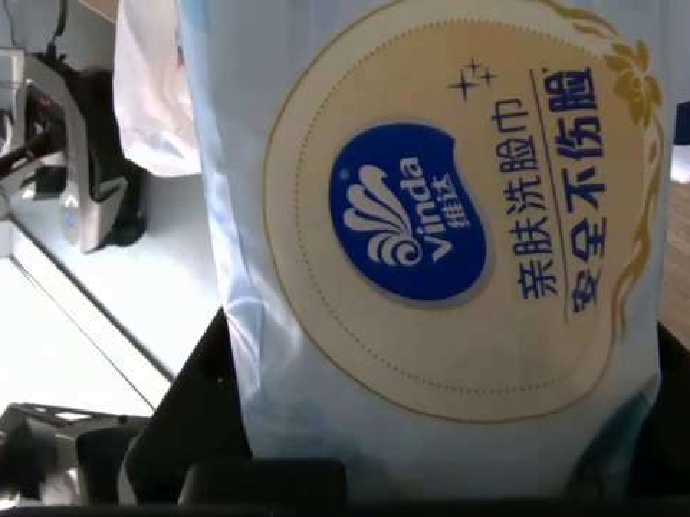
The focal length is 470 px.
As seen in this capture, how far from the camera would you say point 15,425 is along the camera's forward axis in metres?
0.642

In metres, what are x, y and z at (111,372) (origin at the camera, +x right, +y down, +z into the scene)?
(-1.057, 0.519, 2.206)

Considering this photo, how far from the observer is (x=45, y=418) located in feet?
1.999

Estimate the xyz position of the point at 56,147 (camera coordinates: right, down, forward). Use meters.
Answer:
(-0.908, -0.352, 1.540)

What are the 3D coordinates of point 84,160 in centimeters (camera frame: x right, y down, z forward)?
(-79.1, -30.0, 148.0)

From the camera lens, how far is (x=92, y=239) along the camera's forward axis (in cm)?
160.8

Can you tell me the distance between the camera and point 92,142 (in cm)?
147.7

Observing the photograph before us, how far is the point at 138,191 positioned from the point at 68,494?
123.8 cm

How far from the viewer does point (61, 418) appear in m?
0.597

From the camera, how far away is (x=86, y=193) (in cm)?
152.4

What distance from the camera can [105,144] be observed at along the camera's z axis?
59.66 inches

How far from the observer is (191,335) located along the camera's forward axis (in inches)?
66.79

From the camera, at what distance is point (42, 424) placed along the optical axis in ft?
1.980
